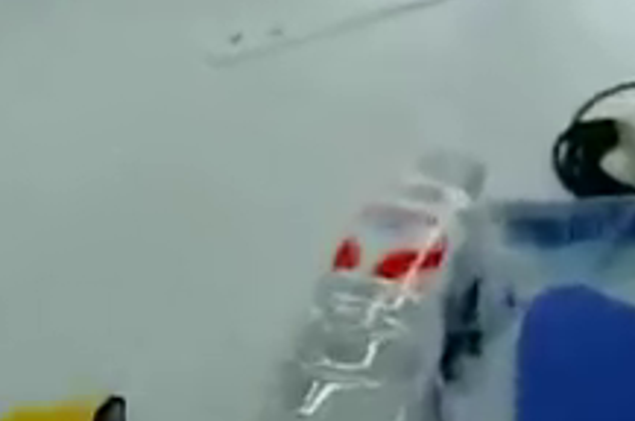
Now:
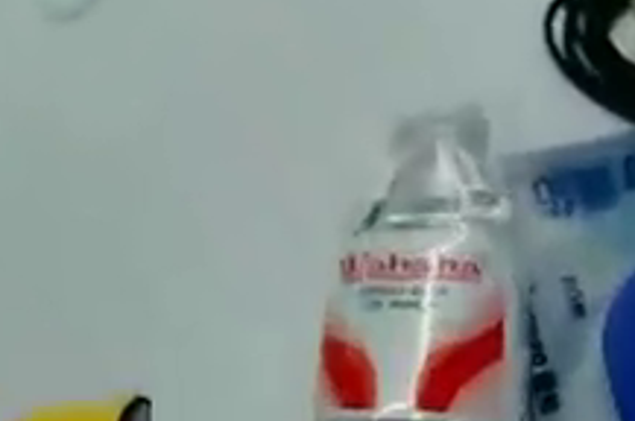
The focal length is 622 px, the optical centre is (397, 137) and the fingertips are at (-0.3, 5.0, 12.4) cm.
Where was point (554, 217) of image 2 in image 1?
[512, 246]
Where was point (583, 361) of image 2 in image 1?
[504, 332]
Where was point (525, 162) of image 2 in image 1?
[503, 208]
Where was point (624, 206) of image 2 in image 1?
[564, 249]
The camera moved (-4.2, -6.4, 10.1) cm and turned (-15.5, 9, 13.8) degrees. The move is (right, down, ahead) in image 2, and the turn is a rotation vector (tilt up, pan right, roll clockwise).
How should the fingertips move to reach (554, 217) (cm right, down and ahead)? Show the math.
In image 1: (512, 246)
Lens distortion: small
Corrected for the turn = (512, 246) rotated by (15.5, -9, -13.8) degrees = (415, 59)
Disparity in y = 59 - 217 = -158 px
Pixels from centre = 59 - 137 = -78 px
Depth = (focal length × move down - pixels from centre × move ahead) / disparity = (622 × (-6.4) - (-78) × 10.1) / (-158) = (-3980.8 - (-787.8)) / (-158) = -3193 / (-158) = 20.2 cm
Right of the camera = (x - centre x) × depth / focal length = (554 - 397) × 20.2 / 622 = 5.1 cm
Down from the camera = (y - centre y) × depth / focal length = (217 - 137) × 20.2 / 622 = 2.6 cm
Offset = (right, down, depth) - fingertips = (5.1, 2.6, 20.2) - (-0.3, 5.0, 12.4) = (5.4, -2.4, 7.8) cm
Between the fingers? no
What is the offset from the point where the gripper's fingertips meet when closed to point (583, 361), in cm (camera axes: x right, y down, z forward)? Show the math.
In image 1: (504, 332)
Lens distortion: large, but it mostly cancels out here
Corrected for the turn = (504, 332) rotated by (15.5, -9, -13.8) degrees = (424, 140)
Disparity in y = 140 - 361 = -221 px
Pixels from centre = 140 - 137 = 3 px
Depth = (focal length × move down - pixels from centre × move ahead) / disparity = (622 × (-6.4) - 3 × 10.1) / (-221) = (-3980.8 - 30.3) / (-221) = -4011.1 / (-221) = 18.1 cm
Right of the camera ≈ 5.9 cm
Down from the camera ≈ 7.1 cm
Offset = (right, down, depth) - fingertips = (5.9, 7.1, 18.1) - (-0.3, 5.0, 12.4) = (6.2, 2.1, 5.7) cm
Between the fingers? no
